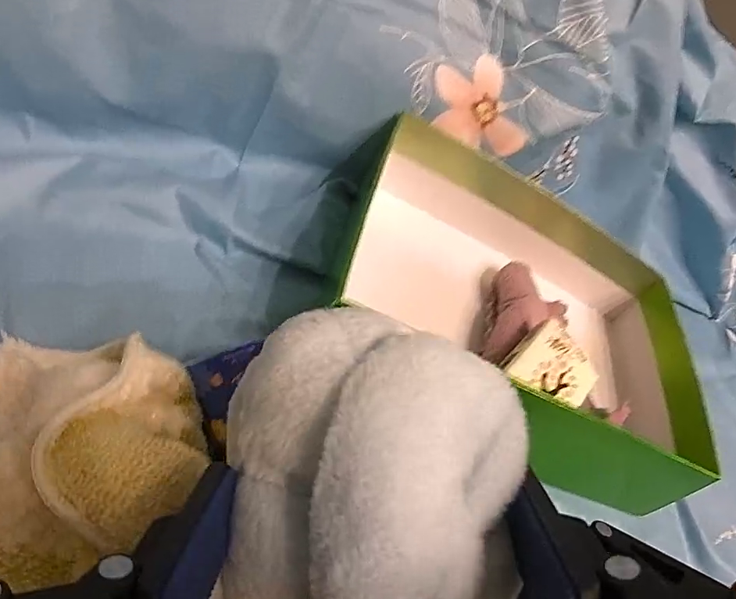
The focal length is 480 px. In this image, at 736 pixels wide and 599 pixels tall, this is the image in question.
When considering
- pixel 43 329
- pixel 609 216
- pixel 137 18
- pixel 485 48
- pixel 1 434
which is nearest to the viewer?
pixel 1 434

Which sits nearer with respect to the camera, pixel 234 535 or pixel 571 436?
pixel 234 535

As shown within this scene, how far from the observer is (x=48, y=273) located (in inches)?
8.33

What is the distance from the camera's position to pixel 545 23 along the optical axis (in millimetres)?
296

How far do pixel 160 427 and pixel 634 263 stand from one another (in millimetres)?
375

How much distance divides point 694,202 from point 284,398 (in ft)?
1.85

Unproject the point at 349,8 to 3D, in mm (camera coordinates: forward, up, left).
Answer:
(267, 188, 12)

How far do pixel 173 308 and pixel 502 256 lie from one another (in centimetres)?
26.2

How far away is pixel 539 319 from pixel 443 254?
0.09 m

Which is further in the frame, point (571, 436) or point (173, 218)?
point (173, 218)

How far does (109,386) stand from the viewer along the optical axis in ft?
0.44

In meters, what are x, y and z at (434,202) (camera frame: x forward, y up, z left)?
(0.364, 0.075, -0.051)

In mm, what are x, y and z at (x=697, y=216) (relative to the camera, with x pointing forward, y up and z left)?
(480, 113, -400)

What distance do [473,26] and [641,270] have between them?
0.795 feet

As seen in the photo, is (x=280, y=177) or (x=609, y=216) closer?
(x=280, y=177)

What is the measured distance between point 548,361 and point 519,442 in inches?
6.68

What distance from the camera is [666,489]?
0.24 metres

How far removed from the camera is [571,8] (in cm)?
28.8

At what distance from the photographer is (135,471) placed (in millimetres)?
113

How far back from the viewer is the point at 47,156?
0.25 m

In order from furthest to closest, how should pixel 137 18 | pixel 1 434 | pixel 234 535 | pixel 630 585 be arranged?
1. pixel 137 18
2. pixel 1 434
3. pixel 234 535
4. pixel 630 585

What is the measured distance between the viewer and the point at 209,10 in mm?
247

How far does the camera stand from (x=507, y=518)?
0.10 m
